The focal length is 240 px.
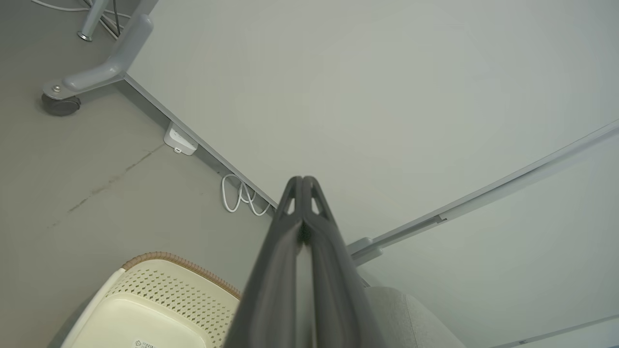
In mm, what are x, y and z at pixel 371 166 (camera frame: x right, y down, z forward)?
(188, -1, 721)

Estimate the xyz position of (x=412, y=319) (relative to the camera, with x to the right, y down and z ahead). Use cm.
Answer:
(24.7, 37.0, 55.9)

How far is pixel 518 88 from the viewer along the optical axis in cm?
57.1

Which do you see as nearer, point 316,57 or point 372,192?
point 316,57

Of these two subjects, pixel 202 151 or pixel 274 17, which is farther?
pixel 202 151

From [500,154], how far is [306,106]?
578 mm

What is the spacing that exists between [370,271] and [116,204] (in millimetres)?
927

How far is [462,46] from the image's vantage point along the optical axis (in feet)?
1.75

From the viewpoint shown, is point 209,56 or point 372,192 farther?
point 372,192

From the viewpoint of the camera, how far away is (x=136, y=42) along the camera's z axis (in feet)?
1.85

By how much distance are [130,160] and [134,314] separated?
35.6 centimetres

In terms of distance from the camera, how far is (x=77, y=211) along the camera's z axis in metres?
0.44

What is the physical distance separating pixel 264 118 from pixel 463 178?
2.060ft

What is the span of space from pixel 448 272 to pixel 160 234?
1.05 m

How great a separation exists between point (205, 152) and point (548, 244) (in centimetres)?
128.5

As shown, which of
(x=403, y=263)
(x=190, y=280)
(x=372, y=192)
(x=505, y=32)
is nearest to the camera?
(x=190, y=280)

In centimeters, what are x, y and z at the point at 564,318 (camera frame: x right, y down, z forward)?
(127.8, 76.5, 108.9)

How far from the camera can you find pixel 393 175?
2.415ft

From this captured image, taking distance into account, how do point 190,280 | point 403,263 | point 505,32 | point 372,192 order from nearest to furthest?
point 190,280, point 505,32, point 372,192, point 403,263

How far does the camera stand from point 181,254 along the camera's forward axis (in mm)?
555

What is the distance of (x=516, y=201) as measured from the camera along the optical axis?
74.9 centimetres

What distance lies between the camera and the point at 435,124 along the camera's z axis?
0.64 metres

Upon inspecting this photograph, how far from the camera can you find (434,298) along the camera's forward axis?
1.07 meters
